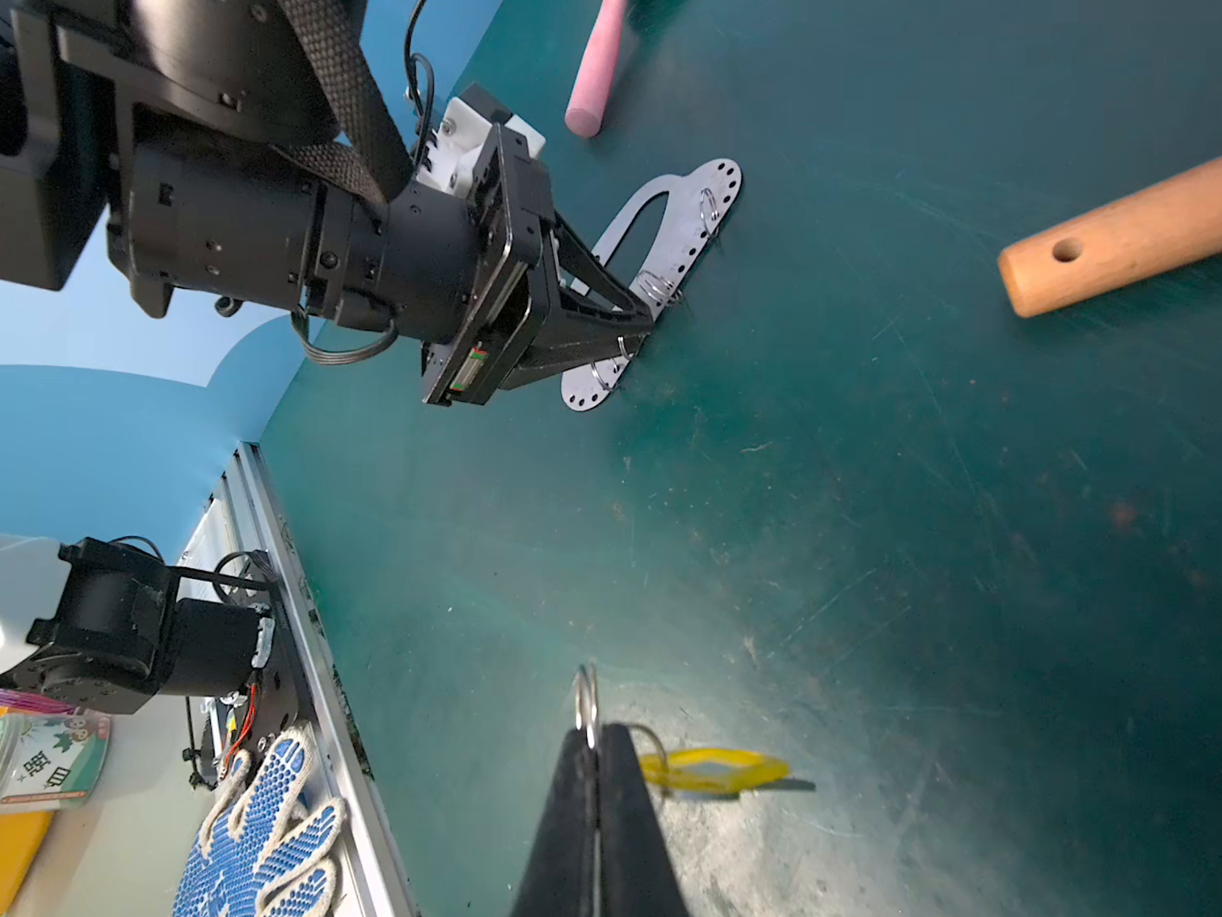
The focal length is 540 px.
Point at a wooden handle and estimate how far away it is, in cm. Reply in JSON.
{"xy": [1094, 251], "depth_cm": 15.8}
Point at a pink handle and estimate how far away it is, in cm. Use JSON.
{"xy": [598, 65], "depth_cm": 37.6}
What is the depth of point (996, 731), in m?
0.152
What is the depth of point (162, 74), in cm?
14.1
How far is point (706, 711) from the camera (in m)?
0.204
